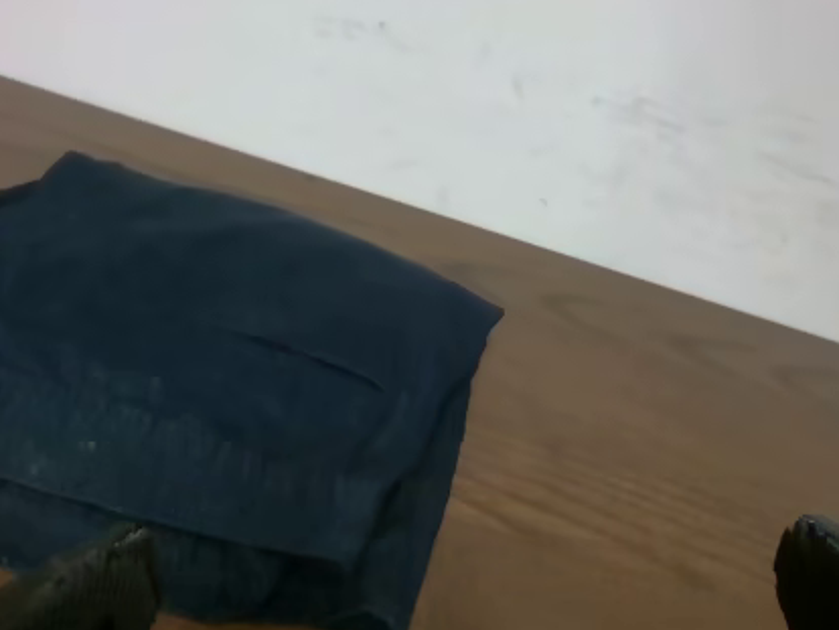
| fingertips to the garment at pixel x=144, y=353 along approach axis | 17.7 cm |
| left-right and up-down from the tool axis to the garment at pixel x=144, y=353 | 14.0 cm to the left / 6.4 cm down |
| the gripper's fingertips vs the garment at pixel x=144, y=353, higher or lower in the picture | lower |
